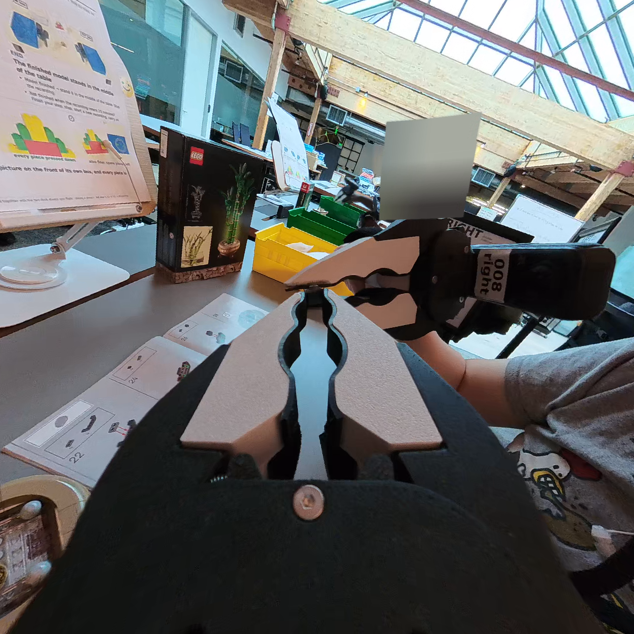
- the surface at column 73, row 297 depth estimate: 407 mm.
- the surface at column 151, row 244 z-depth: 637 mm.
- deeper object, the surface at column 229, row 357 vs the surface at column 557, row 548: The surface at column 557, row 548.
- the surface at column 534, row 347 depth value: 3284 mm.
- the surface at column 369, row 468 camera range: 58 mm.
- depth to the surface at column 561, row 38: 4701 mm.
